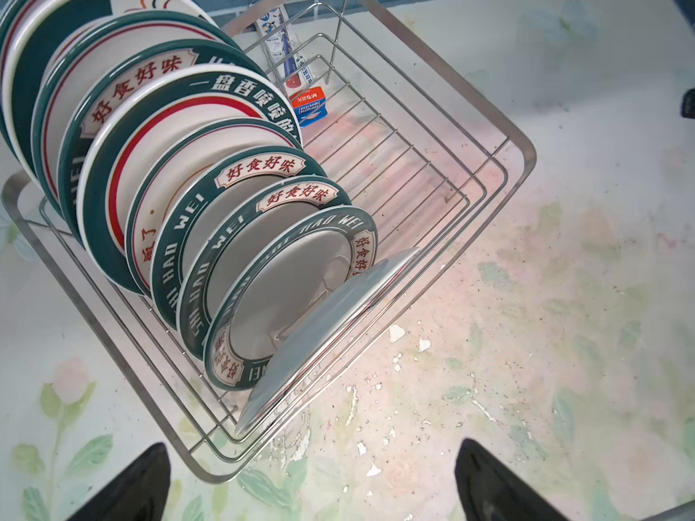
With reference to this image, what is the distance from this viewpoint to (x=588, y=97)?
19.99 inches

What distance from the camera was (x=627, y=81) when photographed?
52.8 cm

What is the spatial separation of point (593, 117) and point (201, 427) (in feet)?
2.169

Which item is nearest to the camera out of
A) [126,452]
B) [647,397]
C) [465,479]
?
[465,479]

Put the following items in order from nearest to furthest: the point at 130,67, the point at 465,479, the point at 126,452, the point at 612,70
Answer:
the point at 465,479 < the point at 130,67 < the point at 126,452 < the point at 612,70

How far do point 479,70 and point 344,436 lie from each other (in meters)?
0.520

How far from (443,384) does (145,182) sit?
13.70 inches

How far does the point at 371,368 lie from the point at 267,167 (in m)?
0.235

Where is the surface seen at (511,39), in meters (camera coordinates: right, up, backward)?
(0.247, 0.317, -0.520)

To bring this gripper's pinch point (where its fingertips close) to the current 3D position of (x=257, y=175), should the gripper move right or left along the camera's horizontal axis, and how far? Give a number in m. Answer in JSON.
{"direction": "left", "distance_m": 0.057}

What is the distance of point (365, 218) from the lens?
0.248 meters

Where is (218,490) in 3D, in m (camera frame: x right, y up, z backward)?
(-0.135, -0.226, -0.276)

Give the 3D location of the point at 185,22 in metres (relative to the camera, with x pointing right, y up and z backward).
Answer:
(-0.114, 0.153, -0.203)

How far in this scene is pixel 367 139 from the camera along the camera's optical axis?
0.427 metres

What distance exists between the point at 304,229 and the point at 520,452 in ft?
1.128

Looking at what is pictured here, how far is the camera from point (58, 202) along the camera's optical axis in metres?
0.186

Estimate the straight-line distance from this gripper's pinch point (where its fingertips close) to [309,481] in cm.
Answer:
26.3

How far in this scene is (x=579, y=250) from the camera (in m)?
0.429

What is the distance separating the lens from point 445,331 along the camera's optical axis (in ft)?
1.203

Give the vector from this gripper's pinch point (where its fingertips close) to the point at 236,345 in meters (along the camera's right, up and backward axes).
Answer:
(-0.075, -0.005, -0.129)

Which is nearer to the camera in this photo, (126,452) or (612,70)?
(126,452)

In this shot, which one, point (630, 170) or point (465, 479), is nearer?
point (465, 479)

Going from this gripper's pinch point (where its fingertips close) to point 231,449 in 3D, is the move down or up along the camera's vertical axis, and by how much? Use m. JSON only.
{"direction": "down", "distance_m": 0.132}

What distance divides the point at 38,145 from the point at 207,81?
0.116 metres

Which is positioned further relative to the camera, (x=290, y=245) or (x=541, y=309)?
(x=541, y=309)

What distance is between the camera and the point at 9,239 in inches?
12.23

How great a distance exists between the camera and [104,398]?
28.1 centimetres
